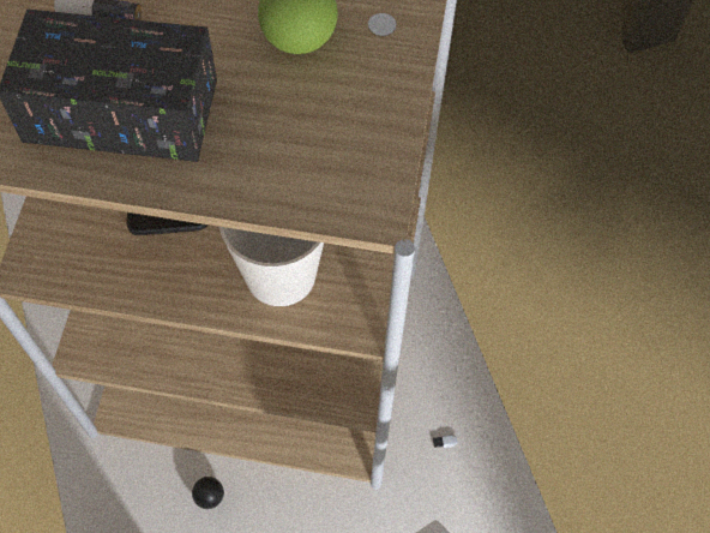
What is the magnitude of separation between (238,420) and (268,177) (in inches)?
24.28

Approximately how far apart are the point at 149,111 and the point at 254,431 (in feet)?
2.196

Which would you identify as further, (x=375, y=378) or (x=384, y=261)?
(x=375, y=378)

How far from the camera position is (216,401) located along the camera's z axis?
1.053 meters

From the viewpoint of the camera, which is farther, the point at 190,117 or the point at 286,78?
the point at 286,78

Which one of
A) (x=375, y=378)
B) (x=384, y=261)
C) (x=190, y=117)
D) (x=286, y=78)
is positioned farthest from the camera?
(x=375, y=378)

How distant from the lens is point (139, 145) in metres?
0.698

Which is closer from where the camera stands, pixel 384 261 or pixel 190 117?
pixel 190 117

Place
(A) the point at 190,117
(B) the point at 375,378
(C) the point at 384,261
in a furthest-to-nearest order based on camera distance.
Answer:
(B) the point at 375,378 → (C) the point at 384,261 → (A) the point at 190,117

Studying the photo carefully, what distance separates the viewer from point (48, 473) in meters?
1.932

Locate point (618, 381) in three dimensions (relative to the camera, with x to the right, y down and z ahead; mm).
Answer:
(543, 236, 2039)

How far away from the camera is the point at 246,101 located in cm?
73.4

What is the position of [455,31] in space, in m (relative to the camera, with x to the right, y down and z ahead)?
(0.250, -0.585, 2.458)

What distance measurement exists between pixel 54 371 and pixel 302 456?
338mm

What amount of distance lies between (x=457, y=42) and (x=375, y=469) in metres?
1.531

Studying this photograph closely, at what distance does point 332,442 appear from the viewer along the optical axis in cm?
124.4

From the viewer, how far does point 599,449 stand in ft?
6.469

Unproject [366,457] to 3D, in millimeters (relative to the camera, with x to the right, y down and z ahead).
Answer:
(14, 241, 1235)

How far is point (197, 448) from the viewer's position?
48.71 inches

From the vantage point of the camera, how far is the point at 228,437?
1.244 meters

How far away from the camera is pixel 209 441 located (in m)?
1.242

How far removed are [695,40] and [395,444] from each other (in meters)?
1.636

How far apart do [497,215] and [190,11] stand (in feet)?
4.969
